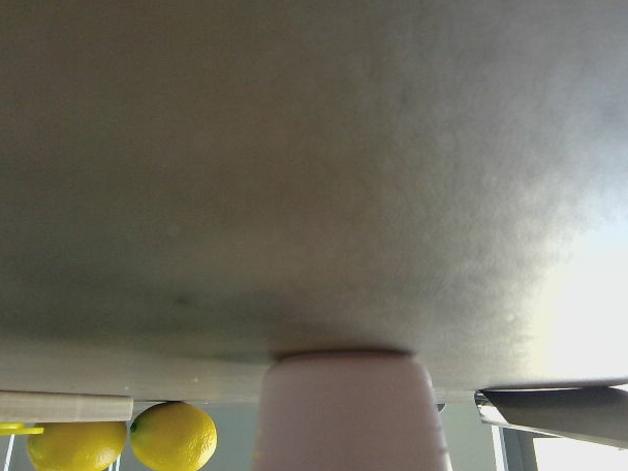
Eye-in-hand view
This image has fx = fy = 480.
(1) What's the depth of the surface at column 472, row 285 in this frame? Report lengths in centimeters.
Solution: 7.6 centimeters from the camera.
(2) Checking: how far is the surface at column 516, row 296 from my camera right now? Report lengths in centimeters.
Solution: It's 8.4 centimeters away.
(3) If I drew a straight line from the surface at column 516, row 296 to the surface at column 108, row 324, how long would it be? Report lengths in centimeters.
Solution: Looks like 8.0 centimeters.
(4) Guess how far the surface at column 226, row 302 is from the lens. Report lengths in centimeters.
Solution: Around 8.3 centimeters.
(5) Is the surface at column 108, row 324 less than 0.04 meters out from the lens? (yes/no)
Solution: No.
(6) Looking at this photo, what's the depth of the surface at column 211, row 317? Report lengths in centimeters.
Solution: About 9.5 centimeters.
